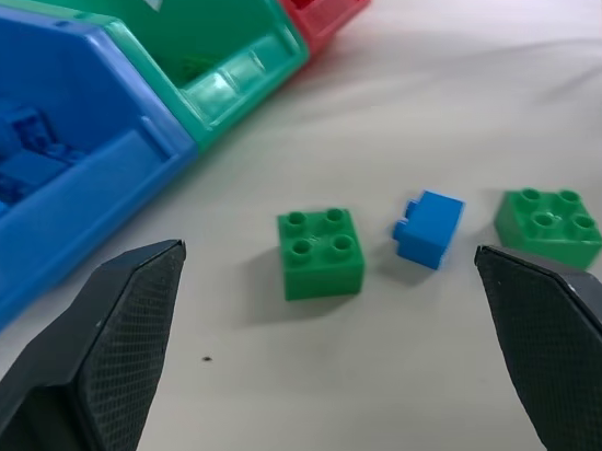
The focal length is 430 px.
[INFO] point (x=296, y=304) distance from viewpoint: 6.9 inches
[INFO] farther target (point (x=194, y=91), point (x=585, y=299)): point (x=194, y=91)
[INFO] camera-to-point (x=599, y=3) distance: 16.1 inches
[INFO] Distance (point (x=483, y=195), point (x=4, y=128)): 9.7 inches
